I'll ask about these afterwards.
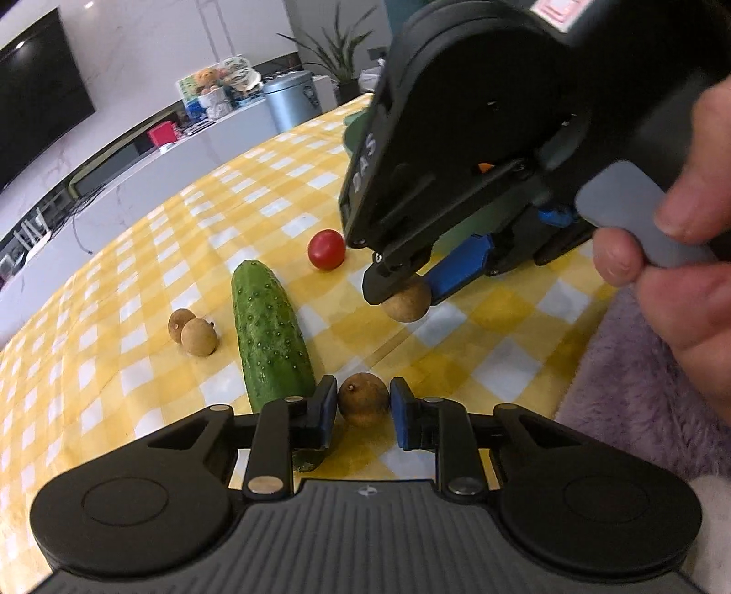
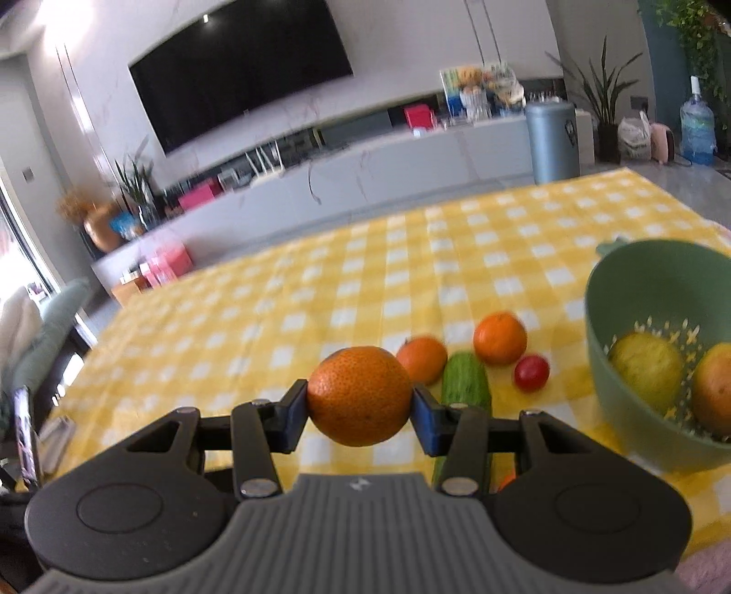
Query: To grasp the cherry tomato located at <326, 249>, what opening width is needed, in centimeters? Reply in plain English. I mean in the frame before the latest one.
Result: Measured across, the cherry tomato located at <326, 249> comes to 2.7 cm.
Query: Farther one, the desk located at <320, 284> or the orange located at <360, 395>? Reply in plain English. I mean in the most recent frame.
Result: Looking at the desk located at <320, 284> and the orange located at <360, 395>, the one further back is the desk.
